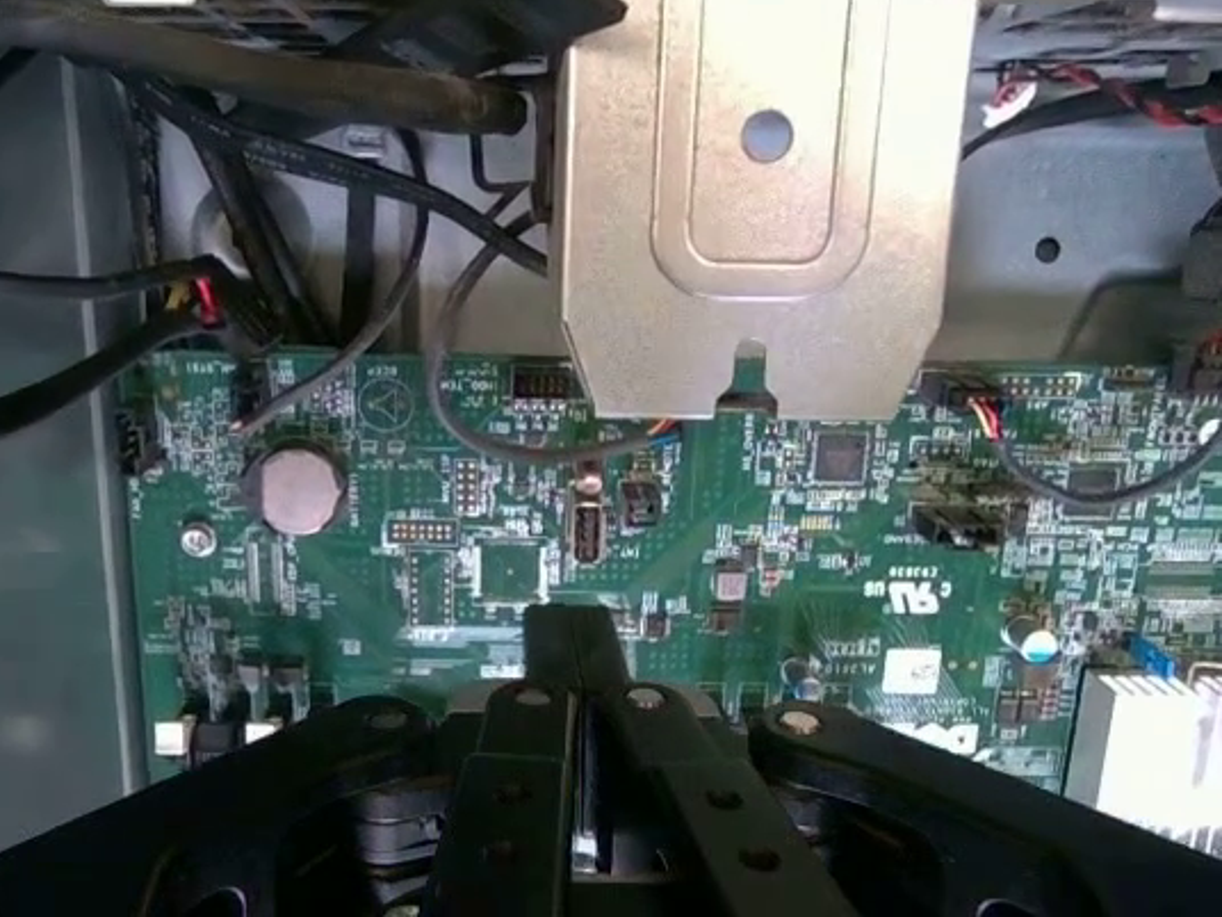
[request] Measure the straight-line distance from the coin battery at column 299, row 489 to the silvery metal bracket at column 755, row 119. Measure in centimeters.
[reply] I'd say 13.0 centimetres.
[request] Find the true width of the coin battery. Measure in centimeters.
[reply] Just about 2.1 centimetres.
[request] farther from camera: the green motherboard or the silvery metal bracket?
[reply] Farther: the green motherboard
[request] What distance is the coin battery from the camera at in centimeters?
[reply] Its depth is about 19.9 centimetres.
